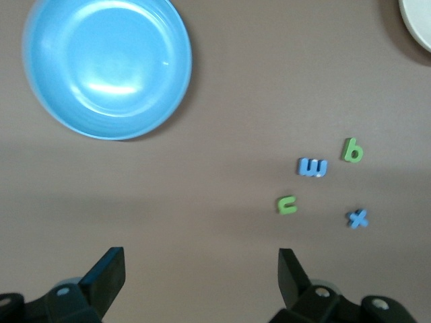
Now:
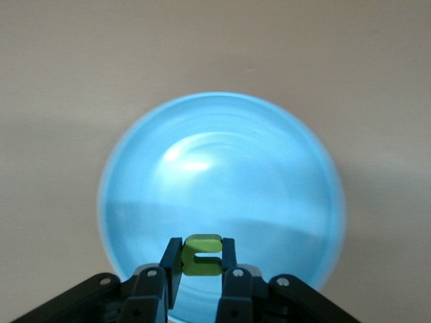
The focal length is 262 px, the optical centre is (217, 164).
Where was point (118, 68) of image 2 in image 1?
out of view
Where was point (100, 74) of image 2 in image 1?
out of view
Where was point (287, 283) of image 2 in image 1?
on the gripper
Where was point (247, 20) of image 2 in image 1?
out of view
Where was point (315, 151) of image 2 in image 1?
[171, 10]
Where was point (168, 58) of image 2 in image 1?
out of view
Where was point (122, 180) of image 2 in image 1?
[41, 43]
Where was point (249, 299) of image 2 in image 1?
on the gripper
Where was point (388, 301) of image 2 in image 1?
[236, 116]
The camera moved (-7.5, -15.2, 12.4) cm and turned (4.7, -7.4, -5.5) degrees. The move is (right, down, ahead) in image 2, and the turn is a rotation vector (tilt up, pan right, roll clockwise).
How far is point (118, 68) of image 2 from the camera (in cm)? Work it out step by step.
Match in image 1: out of view, so can't triangulate
Depth: about 24.6 cm
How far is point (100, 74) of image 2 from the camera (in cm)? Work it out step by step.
Match in image 1: out of view, so can't triangulate
Depth: about 24.7 cm
